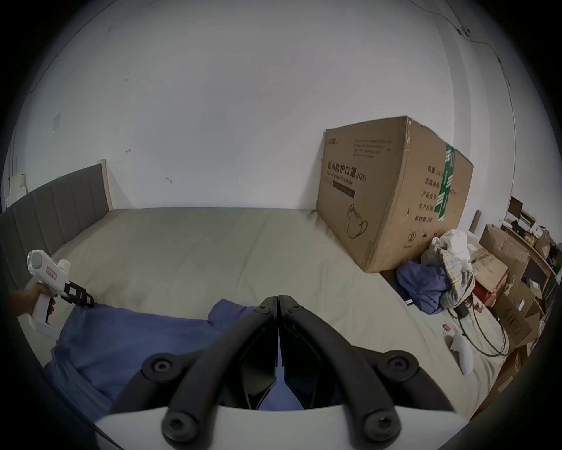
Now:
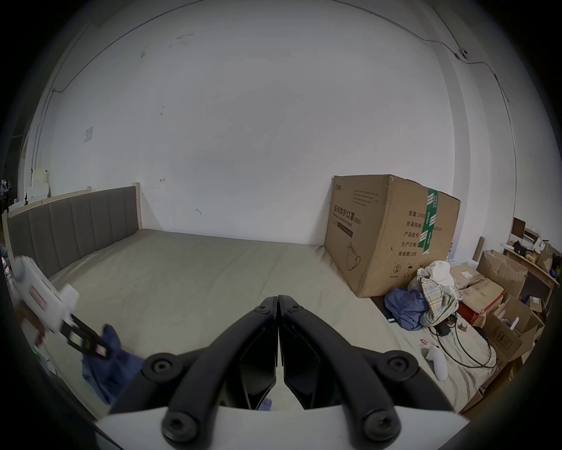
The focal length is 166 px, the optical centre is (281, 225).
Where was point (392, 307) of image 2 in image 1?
[407, 284]
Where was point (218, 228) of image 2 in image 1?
[192, 197]
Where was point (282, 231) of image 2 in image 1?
[267, 194]
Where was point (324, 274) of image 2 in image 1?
[321, 244]
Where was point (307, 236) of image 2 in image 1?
[296, 200]
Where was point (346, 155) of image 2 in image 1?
[339, 107]
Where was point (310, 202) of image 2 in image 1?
[299, 160]
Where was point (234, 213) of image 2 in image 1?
[209, 177]
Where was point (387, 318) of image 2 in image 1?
[404, 299]
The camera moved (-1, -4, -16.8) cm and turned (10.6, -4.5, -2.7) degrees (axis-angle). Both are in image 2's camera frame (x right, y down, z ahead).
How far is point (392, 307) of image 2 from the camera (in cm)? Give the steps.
Match in image 1: (407, 284)
Lens distortion: too large to triangulate
Depth: about 50.6 cm
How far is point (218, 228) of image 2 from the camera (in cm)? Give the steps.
Match in image 1: (192, 197)
Lens distortion: too large to triangulate
Depth: about 114.2 cm
